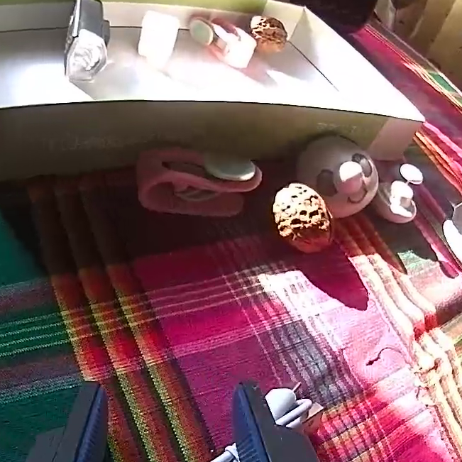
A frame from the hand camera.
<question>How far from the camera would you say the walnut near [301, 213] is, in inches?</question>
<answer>Around 6.6 in.</answer>
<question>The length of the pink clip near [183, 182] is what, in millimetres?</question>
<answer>Around 47 mm.</answer>
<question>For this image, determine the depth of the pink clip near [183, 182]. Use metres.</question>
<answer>Around 0.164 m.</answer>
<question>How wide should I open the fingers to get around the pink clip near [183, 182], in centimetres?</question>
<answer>Around 2.5 cm.</answer>
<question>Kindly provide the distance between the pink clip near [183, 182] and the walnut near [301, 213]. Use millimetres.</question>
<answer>Around 49 mm.</answer>
